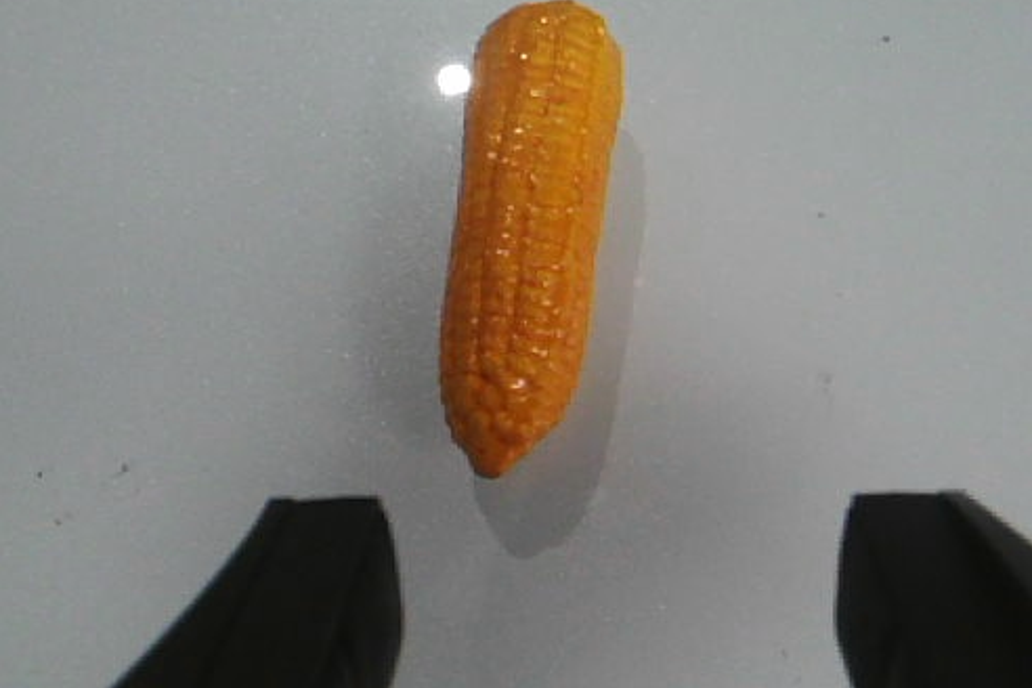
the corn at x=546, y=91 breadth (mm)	39
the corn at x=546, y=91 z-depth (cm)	28.0
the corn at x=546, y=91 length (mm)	133
